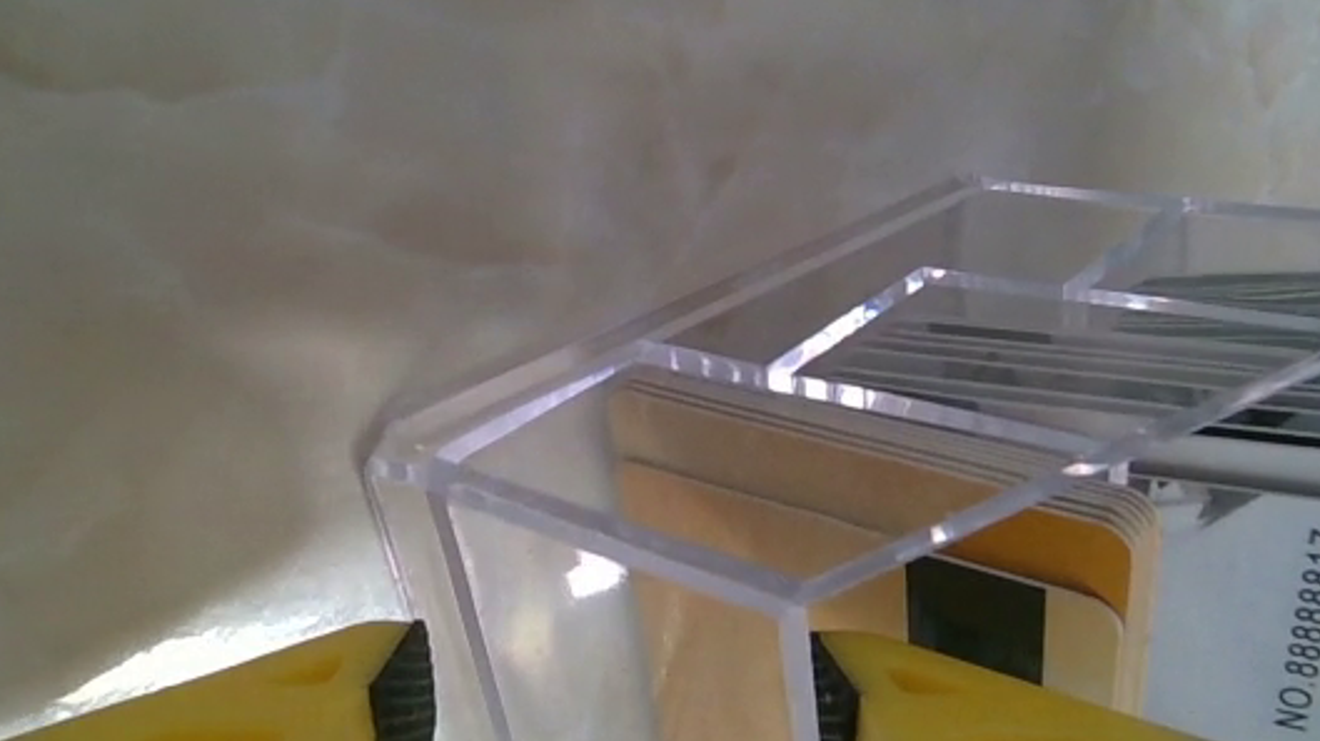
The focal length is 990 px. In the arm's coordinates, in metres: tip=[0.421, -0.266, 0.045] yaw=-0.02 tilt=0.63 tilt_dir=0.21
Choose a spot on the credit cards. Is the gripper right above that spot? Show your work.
Credit cards: at (899, 507)
Where the gripper would land: (483, 549)
Offset right in the image: about 0.019 m
Offset up in the image: about 0.019 m
Image right, in the arm's axes = (cos(yaw), sin(yaw)) = (cos(-0.02), sin(-0.02)) = (1.000, -0.020)
Image up, in the arm's axes = (-sin(yaw), cos(yaw)) = (0.020, 1.000)
Move = offset right * image right + offset up * image up = 0.019 * (1.000, -0.020) + 0.019 * (0.020, 1.000) = (0.019, 0.019) m
Target = tip + move = (0.421, -0.266) + (0.019, 0.019) = (0.440, -0.247) m
Length of the move = sqrt(0.019^2 + 0.019^2) = 0.027 m
Lined up (within 0.02 m)? 0.027 >= 0.02, so no
